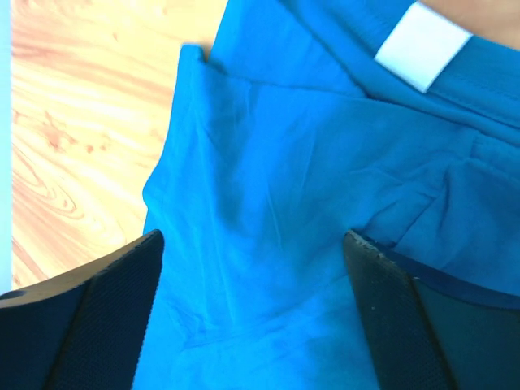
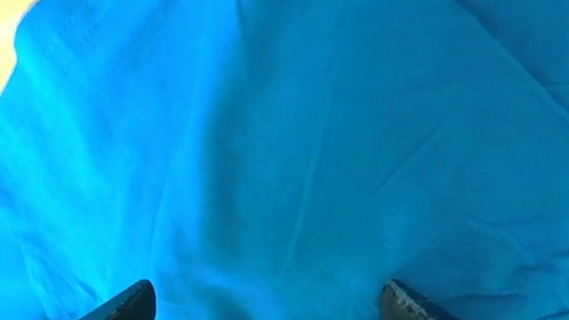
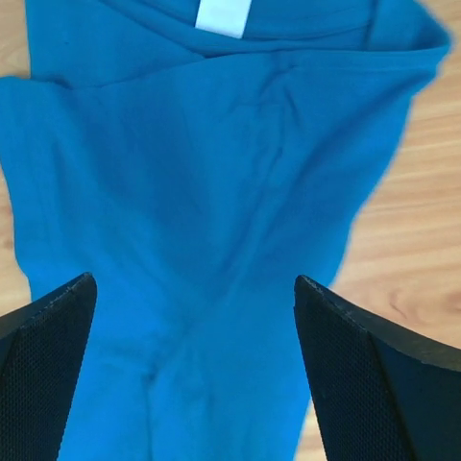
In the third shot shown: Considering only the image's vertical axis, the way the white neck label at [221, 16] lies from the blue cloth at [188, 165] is up.
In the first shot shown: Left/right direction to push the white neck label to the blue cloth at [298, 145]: left.
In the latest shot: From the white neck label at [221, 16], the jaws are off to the left as seen in the photo.
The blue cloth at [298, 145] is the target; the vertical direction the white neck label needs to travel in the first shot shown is down.
